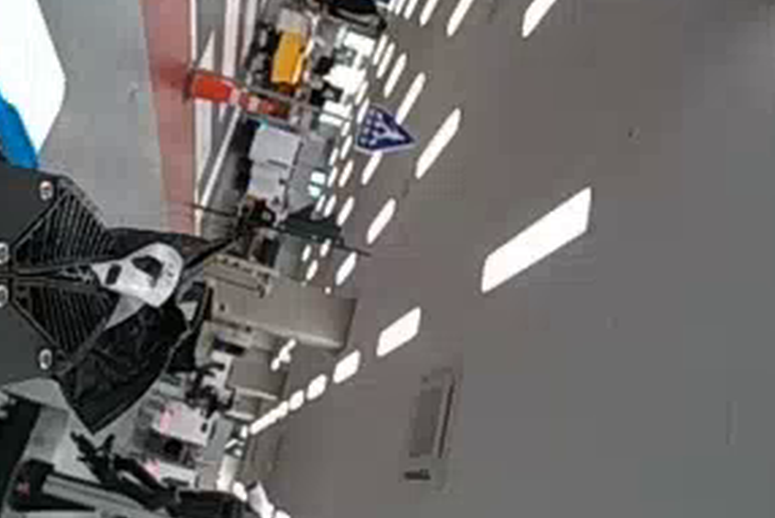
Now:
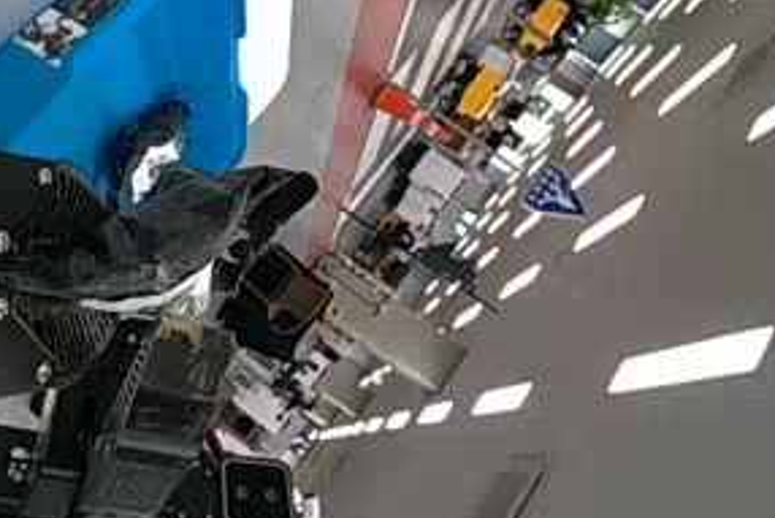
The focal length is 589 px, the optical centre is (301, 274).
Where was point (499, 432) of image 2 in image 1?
[407, 362]
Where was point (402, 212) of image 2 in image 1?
[254, 192]
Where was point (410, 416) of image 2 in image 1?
[326, 379]
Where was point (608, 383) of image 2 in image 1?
[480, 284]
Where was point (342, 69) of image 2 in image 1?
[145, 67]
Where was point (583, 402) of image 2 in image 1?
[466, 308]
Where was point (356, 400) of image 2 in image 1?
[273, 383]
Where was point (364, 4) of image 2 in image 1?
out of view
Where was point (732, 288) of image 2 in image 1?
[551, 167]
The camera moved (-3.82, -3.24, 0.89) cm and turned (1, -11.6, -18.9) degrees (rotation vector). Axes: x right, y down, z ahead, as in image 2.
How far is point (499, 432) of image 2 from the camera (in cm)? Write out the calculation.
Same point in image 1: (407, 362)
Lens distortion: small
Without the rotation = (407, 362) rotated by (-1, 11.6, 18.9) degrees = (496, 429)
Parallax in x = 496 - 499 = -3 px, too small to triangulate
Depth ~ 505.1 cm
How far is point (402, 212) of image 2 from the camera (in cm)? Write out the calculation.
Same point in image 1: (254, 192)
Lens distortion: small
Without the rotation = (254, 192) rotated by (-1, 11.6, 18.9) degrees = (399, 210)
Parallax in x = 399 - 402 = -3 px, too small to triangulate
Depth ~ 950.5 cm
